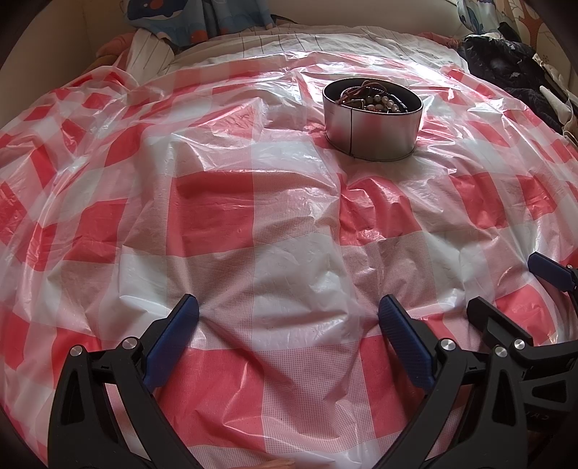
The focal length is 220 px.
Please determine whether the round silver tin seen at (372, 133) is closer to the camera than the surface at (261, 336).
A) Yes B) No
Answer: B) No
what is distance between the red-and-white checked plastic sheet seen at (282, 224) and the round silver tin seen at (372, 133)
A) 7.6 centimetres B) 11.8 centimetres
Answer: B) 11.8 centimetres
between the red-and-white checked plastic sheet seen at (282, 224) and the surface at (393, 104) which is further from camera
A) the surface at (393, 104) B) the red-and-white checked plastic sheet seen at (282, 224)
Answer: A) the surface at (393, 104)
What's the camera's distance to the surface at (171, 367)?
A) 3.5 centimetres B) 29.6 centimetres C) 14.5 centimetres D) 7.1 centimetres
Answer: D) 7.1 centimetres
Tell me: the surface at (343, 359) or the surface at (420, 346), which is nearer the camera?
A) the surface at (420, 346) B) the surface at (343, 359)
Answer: A) the surface at (420, 346)
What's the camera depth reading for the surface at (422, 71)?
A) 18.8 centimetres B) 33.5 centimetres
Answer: B) 33.5 centimetres
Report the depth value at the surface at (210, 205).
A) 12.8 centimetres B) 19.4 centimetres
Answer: A) 12.8 centimetres
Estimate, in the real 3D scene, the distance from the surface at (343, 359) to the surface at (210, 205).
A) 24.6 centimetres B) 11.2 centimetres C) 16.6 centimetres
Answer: B) 11.2 centimetres
